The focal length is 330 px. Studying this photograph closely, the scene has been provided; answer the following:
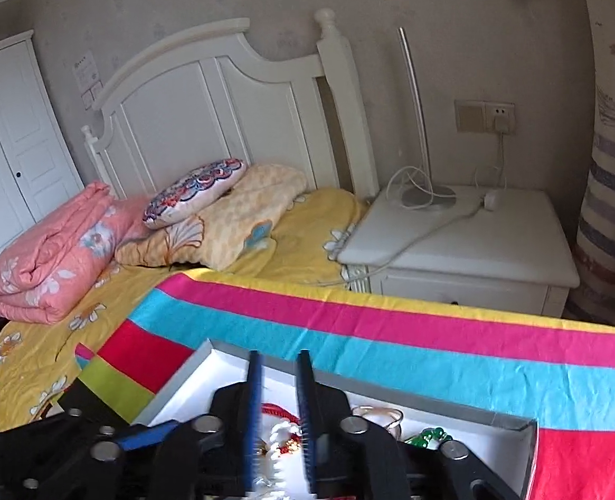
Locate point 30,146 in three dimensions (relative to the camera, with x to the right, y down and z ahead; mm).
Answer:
(-1752, -741, 1466)

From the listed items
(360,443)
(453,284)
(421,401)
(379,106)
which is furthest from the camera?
(379,106)

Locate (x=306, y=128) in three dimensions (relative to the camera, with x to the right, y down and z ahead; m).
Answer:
(0.002, -0.378, 0.967)

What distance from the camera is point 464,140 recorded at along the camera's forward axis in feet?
2.632

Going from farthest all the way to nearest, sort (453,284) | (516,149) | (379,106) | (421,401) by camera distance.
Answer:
(379,106) > (516,149) > (453,284) > (421,401)

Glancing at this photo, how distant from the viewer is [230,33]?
86.2 centimetres

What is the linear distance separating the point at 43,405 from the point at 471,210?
3.647 feet

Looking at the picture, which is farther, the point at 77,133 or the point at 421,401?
the point at 77,133

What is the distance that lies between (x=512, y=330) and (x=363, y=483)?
0.270m

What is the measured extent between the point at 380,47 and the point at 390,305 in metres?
0.769

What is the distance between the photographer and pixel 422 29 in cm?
68.1

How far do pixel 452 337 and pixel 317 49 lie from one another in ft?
2.883

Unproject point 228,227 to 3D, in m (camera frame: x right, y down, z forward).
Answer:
(-0.200, -0.059, 0.819)

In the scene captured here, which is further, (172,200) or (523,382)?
(172,200)

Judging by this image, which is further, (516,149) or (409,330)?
(516,149)

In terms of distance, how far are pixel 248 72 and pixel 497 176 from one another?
81.0 cm

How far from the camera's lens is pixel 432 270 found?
23.87 inches

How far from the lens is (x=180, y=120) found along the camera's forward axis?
3.775ft

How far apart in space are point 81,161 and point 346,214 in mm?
1868

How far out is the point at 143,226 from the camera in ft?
3.566

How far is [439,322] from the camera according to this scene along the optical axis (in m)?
0.286

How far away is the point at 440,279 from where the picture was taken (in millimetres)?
603

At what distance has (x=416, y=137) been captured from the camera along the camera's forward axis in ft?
2.836
